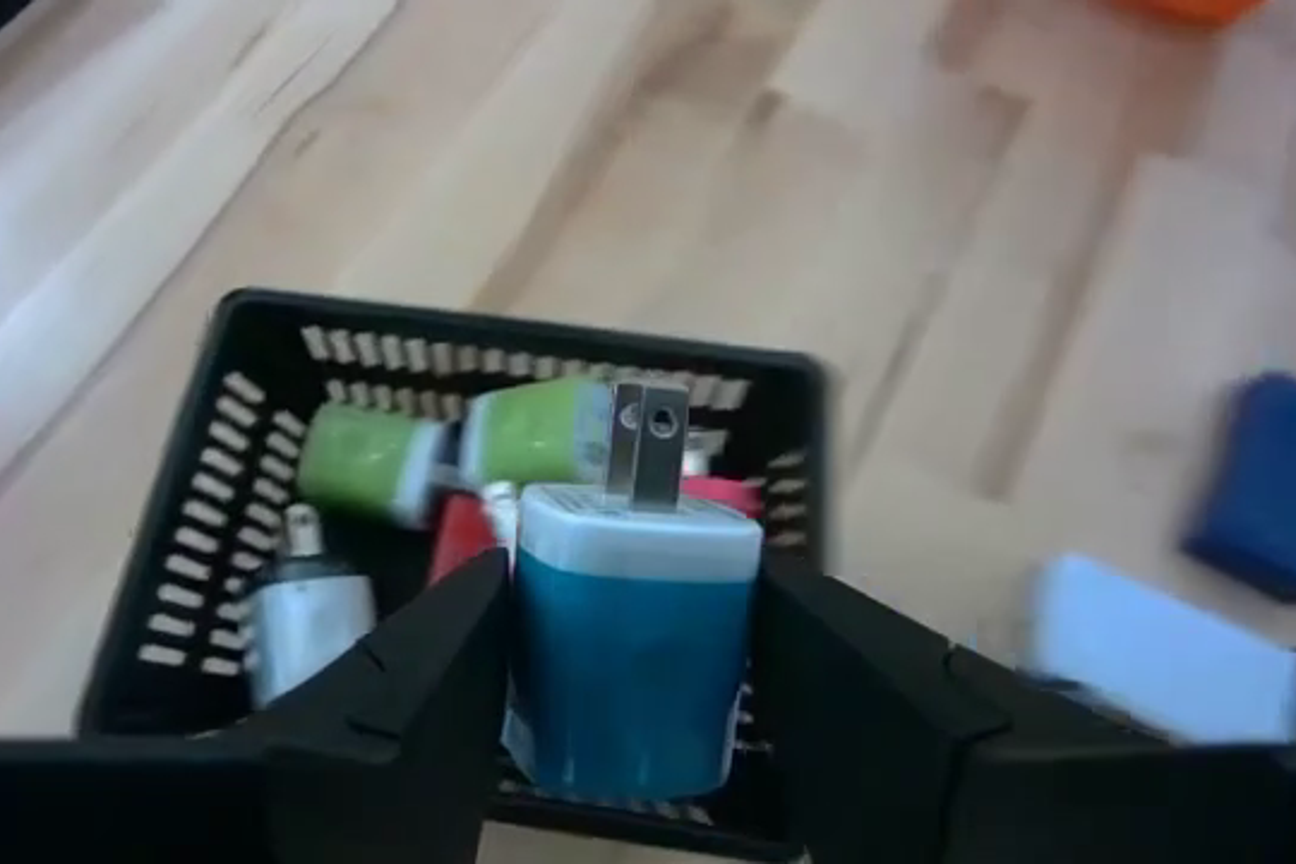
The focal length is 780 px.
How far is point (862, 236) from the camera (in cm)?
26.7
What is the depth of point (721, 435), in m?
0.210
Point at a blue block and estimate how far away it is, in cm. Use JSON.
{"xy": [1256, 531], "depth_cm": 21.0}
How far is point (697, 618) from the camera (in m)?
0.092
